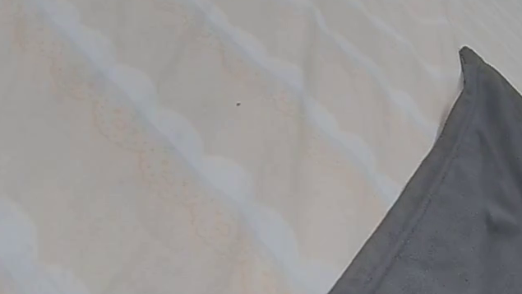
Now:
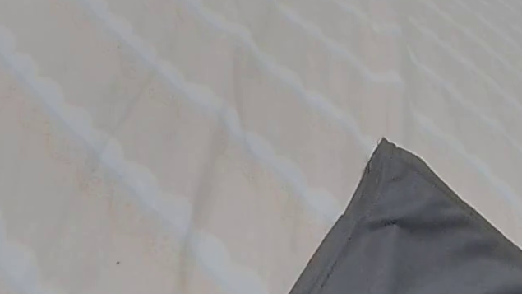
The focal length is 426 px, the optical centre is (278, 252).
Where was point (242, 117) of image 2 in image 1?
[327, 19]
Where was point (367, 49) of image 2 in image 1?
out of view
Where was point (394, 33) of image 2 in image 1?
out of view
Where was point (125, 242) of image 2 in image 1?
[242, 89]
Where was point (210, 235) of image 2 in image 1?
[320, 102]
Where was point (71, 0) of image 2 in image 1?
out of view
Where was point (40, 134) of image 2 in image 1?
out of view
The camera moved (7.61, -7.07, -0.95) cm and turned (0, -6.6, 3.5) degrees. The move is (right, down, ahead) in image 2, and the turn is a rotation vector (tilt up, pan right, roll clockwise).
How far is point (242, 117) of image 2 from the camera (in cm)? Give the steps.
Match in image 1: (327, 19)
Lens distortion: too large to triangulate
Depth ~ 26.7 cm
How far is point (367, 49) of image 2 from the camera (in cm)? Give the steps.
Match in image 1: out of view, so can't triangulate
Depth ~ 35.3 cm
